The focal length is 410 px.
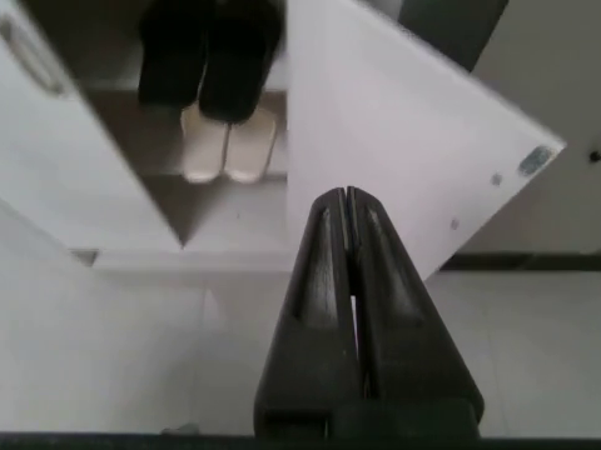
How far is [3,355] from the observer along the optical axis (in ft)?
3.349

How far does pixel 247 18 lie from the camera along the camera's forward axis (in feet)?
1.929

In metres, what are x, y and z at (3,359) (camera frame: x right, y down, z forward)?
(-0.726, 0.330, 1.019)

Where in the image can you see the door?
(406, 138)

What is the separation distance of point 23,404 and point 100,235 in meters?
0.471

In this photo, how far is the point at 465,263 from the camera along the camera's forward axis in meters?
1.107

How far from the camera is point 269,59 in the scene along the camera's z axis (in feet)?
1.932

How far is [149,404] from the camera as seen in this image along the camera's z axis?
1009 mm

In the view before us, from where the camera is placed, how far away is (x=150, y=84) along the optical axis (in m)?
0.575

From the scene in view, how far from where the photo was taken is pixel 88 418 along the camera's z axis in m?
0.996

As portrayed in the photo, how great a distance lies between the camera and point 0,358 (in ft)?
3.343

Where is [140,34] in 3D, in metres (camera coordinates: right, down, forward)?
(-0.234, -0.281, 0.605)
